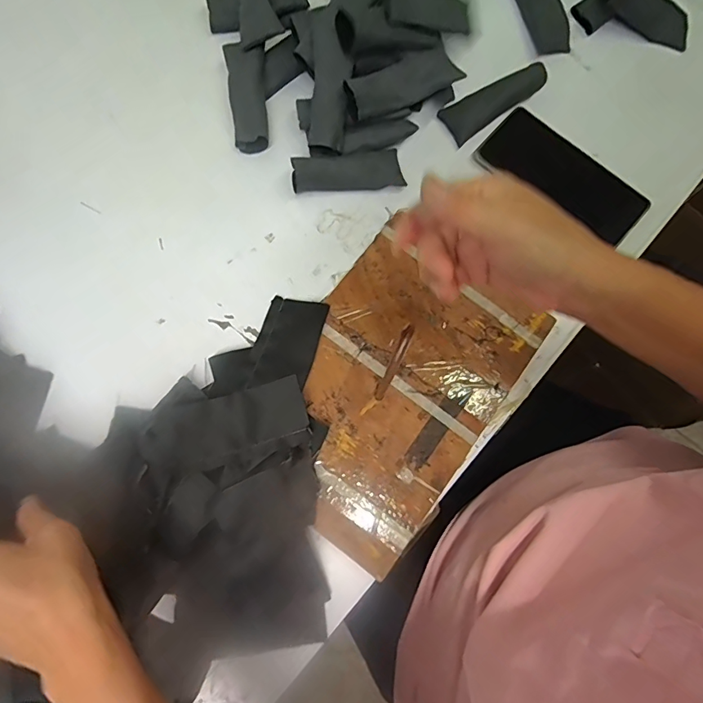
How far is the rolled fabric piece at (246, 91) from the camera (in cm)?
42.9
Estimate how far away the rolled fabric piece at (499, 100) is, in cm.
44.0
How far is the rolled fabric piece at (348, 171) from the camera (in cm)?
42.5
